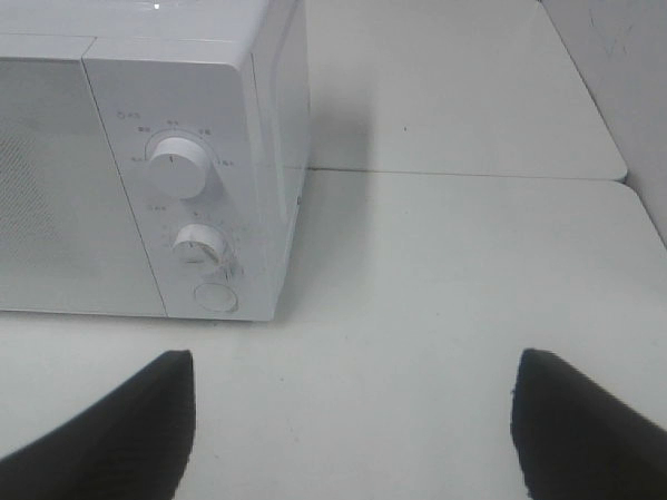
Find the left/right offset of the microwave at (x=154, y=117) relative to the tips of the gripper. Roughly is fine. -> left: 0.12 m
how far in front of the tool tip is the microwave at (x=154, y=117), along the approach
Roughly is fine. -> approximately 0.25 m
